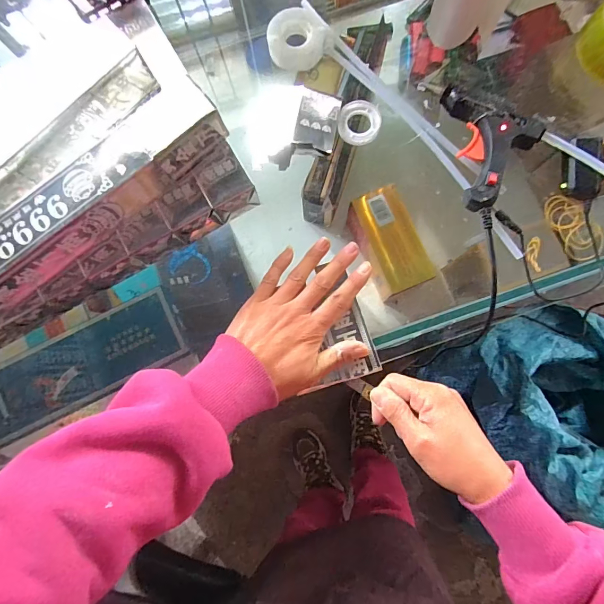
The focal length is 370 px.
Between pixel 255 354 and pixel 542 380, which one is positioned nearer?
pixel 255 354

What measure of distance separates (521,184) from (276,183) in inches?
15.49

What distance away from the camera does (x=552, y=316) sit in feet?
3.37

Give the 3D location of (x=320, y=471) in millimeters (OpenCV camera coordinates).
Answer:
(51, 468, 1030)

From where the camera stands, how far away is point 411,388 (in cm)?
31.4

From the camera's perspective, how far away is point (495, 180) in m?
0.33

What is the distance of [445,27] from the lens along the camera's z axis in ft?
1.20

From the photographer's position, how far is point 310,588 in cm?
49.2

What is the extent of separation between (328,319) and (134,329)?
27.3cm

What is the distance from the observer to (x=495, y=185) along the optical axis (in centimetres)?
33.3

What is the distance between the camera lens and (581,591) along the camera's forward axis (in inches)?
9.21

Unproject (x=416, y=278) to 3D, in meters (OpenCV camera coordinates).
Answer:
(0.152, -0.031, 0.494)

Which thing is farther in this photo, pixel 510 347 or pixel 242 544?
pixel 242 544

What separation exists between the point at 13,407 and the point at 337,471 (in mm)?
830

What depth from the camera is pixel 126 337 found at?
1.544 feet

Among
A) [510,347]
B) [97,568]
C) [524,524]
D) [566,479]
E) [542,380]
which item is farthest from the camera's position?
[542,380]

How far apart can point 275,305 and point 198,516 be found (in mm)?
1022

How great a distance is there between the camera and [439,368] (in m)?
1.07

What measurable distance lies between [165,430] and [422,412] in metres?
0.20

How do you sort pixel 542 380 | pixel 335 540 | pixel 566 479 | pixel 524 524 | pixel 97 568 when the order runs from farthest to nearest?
pixel 542 380, pixel 566 479, pixel 335 540, pixel 524 524, pixel 97 568

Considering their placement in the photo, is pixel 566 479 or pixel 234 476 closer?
pixel 566 479

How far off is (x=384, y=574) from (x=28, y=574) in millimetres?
483

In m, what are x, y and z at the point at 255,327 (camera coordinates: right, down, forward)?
(-0.041, 0.022, 0.328)
